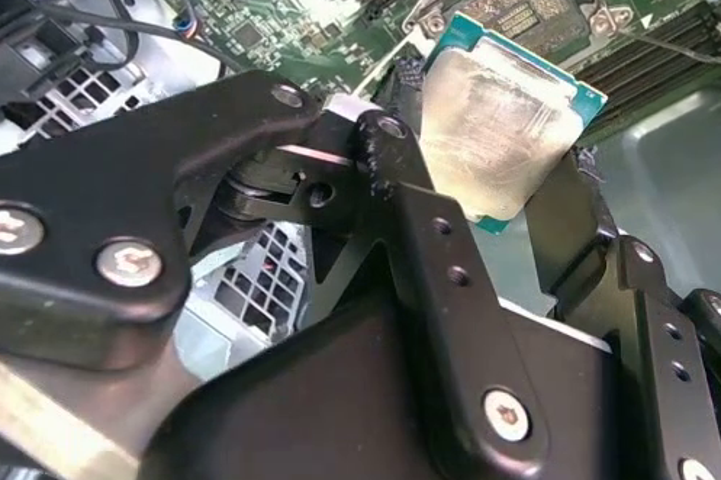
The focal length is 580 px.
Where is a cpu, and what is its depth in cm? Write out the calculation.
Position in the image: (502, 122)
Edge pixels: (421, 90), (553, 166)
Span in pixels = √((553 − 421)² + (166 − 90)²) = 152 px
True span ≈ 4.0 cm
Distance = focal length × true span ÷ span in pixels = 580 × 4.0 ÷ 152 = 15.3 cm
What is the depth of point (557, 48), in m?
0.30
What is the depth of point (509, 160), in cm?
15.1
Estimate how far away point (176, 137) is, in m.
0.08
